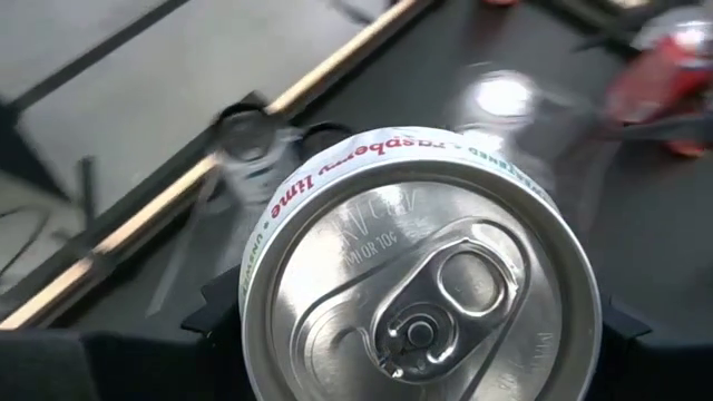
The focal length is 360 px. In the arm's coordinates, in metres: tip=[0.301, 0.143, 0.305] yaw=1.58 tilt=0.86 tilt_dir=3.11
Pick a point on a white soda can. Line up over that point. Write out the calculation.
White soda can: at (412, 267)
Going straight down, the gripper lands at: (393, 267)
Error right in the image ≈ -0.003 m
Error up in the image ≈ -0.017 m
Image right, in the arm's axes = (cos(yaw), sin(yaw)) = (cos(1.58), sin(1.58)) = (-0.009, 1.000)
Image up, in the arm's axes = (-sin(yaw), cos(yaw)) = (-1.000, -0.009)
Move = error right * image right + error up * image up = -0.003 * (-0.009, 1.000) + (-0.017) * (-1.000, -0.009) = (0.017, -0.003) m
Target = tip + move = (0.301, 0.143) + (0.017, -0.003) = (0.318, 0.140) m
Distance to move = sqrt(0.017^2 + (-0.003)^2) = 0.017 m
Already lined up (within 0.02 m)? 0.017 < 0.02, so yes
